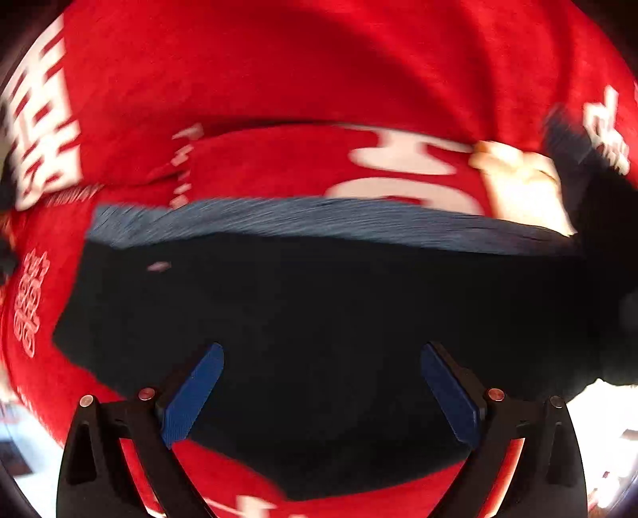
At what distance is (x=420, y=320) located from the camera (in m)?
0.172

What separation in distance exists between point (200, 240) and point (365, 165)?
6.97 inches

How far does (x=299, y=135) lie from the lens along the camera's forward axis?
24.3 centimetres

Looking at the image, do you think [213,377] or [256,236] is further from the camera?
[256,236]

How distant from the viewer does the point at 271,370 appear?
164 millimetres

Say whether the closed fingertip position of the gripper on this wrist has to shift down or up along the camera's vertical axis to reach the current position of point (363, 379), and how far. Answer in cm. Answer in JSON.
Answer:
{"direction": "down", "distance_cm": 4.1}

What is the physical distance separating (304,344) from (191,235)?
0.469 ft

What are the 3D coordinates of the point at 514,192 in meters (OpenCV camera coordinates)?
(0.237, -0.093, 0.216)

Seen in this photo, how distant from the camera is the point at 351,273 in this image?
0.611 ft

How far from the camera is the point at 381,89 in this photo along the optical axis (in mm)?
192

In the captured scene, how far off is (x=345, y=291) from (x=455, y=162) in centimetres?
20.7

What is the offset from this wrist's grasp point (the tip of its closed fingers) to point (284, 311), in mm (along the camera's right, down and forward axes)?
(-25, -4, 48)

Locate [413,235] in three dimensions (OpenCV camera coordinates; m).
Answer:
(0.077, -0.028, 0.188)

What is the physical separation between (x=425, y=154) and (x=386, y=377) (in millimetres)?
235

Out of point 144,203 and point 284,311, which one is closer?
point 284,311

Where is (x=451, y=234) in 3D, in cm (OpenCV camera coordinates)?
(11.2, -3.0, 18.5)

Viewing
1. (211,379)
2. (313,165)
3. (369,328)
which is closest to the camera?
(211,379)

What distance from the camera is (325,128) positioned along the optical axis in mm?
242

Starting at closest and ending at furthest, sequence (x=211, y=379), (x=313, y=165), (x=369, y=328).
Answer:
1. (x=211, y=379)
2. (x=369, y=328)
3. (x=313, y=165)

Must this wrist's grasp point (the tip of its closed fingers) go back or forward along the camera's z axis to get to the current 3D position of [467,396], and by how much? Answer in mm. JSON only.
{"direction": "back", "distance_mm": 65}

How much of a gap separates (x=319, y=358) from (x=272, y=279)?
69mm

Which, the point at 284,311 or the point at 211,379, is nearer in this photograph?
the point at 211,379

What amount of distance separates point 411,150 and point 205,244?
23.6 centimetres

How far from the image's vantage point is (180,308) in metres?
0.185

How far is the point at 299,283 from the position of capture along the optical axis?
18.5 centimetres

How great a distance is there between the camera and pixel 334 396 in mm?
155

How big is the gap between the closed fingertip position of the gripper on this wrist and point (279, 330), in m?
0.052
